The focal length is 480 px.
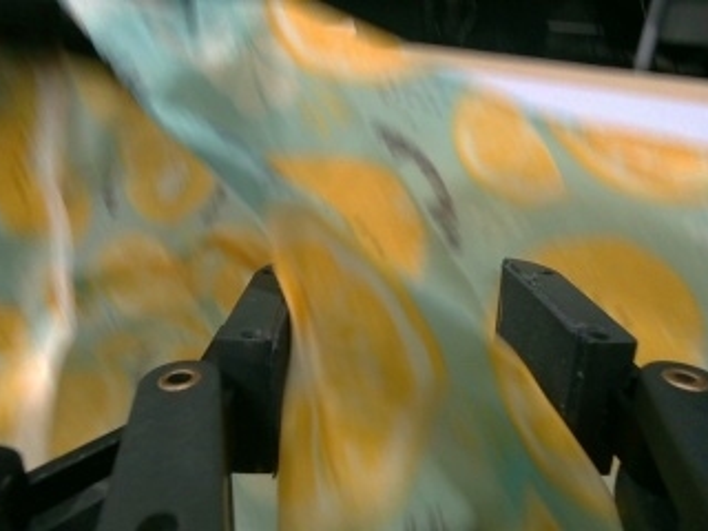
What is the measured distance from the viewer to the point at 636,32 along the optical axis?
1.641 meters

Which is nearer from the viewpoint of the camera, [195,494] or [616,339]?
[195,494]

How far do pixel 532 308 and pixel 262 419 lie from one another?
0.052 m

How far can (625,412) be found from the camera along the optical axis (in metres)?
0.070

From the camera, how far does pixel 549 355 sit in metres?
0.083

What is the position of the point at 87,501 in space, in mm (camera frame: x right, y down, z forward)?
(-34, 31, 62)

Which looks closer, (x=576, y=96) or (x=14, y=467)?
(x=14, y=467)

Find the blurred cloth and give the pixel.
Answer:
(381, 222)

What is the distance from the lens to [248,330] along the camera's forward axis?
0.077 m

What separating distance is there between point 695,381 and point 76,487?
87mm

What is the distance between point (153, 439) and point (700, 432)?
0.066 metres

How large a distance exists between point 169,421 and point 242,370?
1.6cm

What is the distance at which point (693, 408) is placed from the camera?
0.062 meters

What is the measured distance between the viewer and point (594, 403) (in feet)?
0.246

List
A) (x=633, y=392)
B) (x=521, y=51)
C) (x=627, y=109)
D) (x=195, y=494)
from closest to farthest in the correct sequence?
(x=195, y=494) → (x=633, y=392) → (x=627, y=109) → (x=521, y=51)

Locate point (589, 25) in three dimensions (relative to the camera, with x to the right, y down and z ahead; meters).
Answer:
(0.896, -0.913, 1.799)

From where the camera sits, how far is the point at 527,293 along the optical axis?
0.092 m

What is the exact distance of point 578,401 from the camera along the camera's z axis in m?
0.075
